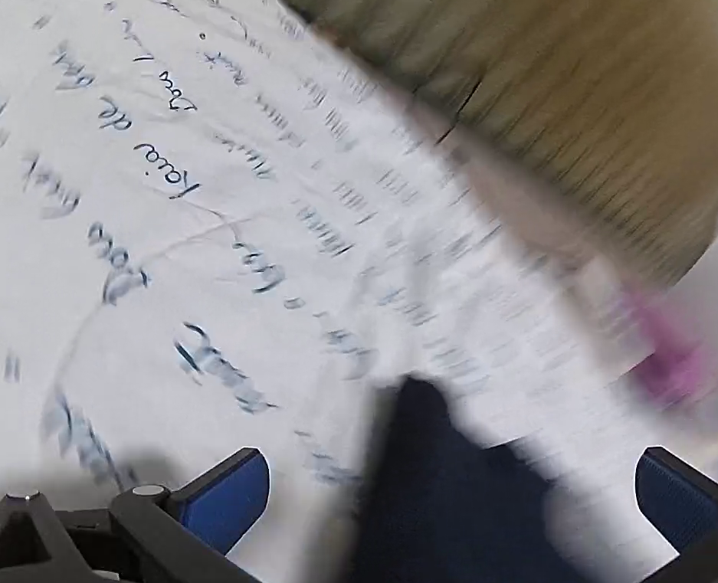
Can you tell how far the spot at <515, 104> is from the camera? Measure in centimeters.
95.5 centimeters
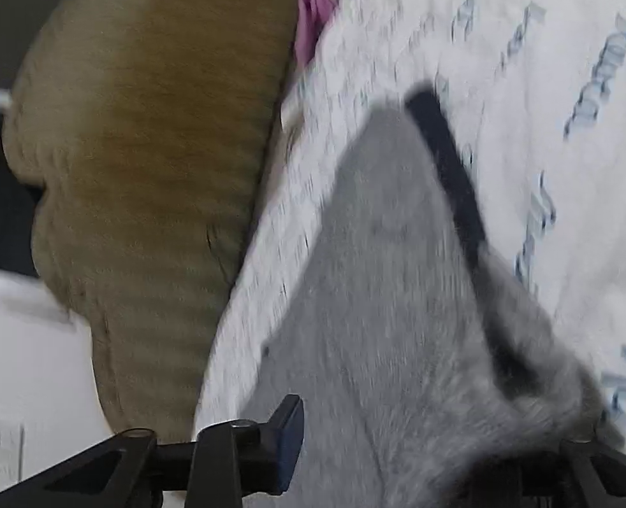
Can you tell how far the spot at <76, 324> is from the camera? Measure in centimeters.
107.7 centimeters
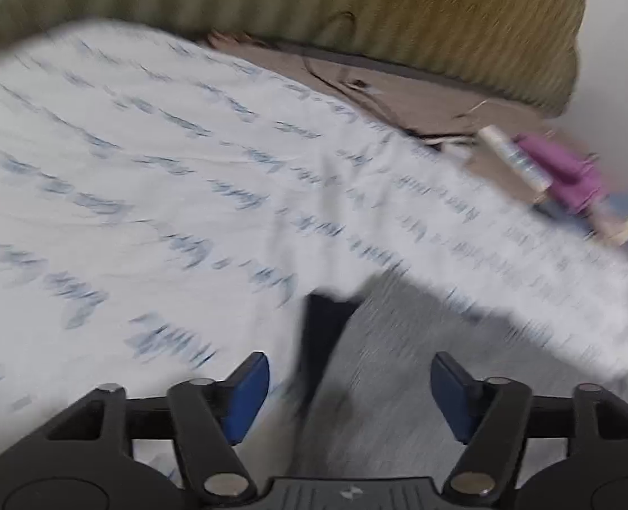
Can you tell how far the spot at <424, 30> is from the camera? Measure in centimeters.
91.1 centimeters
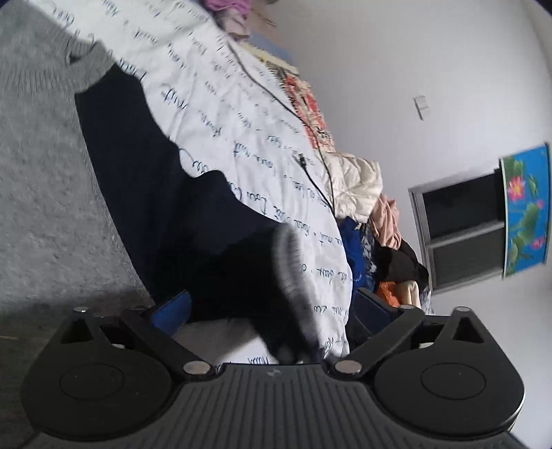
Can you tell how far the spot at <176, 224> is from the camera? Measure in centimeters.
19.6 centimeters
